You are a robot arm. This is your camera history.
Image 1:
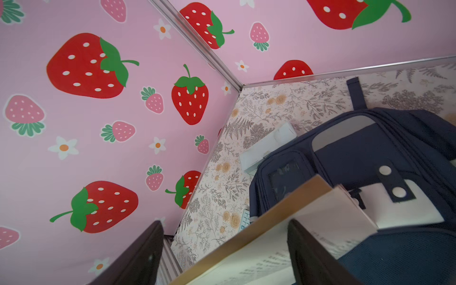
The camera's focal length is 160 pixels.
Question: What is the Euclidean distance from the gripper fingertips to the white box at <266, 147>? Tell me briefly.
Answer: Around 0.416 m, I'd say.

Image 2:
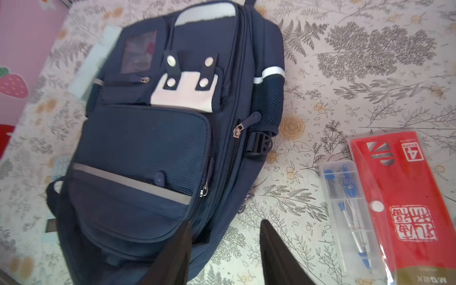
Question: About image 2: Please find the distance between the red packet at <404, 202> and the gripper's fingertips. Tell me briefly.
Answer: My estimate: 0.243 m.

